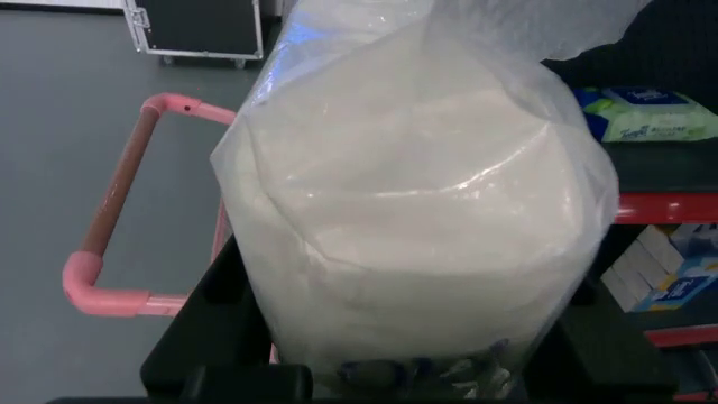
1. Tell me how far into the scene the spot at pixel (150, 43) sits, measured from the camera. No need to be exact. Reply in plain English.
Roughly 2.2 m.
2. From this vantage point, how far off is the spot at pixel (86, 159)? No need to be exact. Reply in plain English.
I'd estimate 1.8 m.
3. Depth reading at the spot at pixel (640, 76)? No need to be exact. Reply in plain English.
0.7 m or so.
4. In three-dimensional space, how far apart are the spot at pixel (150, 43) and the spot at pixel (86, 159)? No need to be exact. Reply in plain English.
About 0.8 m.
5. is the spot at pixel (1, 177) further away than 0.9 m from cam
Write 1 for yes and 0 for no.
1
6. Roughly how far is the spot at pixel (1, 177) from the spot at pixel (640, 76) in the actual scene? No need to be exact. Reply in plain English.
That's roughly 2.4 m.
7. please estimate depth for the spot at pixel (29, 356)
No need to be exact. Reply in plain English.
1.2 m from the camera.
